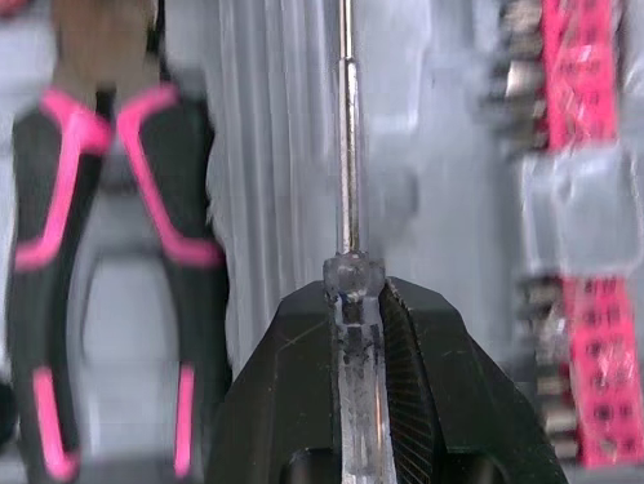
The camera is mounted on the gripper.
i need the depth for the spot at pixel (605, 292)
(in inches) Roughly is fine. 5 inches.
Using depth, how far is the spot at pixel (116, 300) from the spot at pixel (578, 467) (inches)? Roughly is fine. 5 inches.
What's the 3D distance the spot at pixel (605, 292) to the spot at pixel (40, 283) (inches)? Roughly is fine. 6 inches.
